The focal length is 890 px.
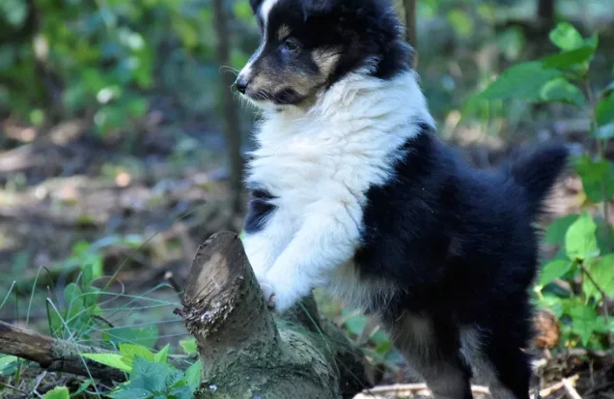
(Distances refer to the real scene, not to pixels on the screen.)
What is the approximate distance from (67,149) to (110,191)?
114 cm

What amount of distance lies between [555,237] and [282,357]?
187 centimetres

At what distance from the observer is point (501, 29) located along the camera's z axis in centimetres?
875

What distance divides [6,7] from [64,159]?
1402 mm

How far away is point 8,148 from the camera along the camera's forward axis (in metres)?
8.23

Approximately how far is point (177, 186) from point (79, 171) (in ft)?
3.60

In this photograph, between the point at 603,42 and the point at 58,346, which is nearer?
the point at 58,346

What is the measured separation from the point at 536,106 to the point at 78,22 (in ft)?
14.2

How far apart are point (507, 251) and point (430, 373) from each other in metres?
0.56

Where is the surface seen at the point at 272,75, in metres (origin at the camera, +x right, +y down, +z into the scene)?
(-0.12, -0.44, 3.14)

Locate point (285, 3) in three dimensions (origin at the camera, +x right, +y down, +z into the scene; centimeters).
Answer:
(-8, -69, 314)

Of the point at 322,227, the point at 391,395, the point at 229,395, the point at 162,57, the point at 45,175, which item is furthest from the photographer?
the point at 162,57

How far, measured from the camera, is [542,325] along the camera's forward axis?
412 cm

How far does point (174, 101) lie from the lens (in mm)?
9317

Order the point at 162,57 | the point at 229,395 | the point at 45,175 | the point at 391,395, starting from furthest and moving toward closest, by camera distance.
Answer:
the point at 162,57
the point at 45,175
the point at 391,395
the point at 229,395

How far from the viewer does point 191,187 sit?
702 cm

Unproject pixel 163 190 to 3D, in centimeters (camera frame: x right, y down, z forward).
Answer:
(-114, -7, 703)

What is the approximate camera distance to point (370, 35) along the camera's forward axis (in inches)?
123

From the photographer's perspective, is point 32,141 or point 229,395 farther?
point 32,141

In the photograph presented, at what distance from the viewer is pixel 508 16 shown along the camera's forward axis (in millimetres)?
8827

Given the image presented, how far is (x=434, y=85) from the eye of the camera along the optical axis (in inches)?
332

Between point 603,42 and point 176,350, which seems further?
point 603,42

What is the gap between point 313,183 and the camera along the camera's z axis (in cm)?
299
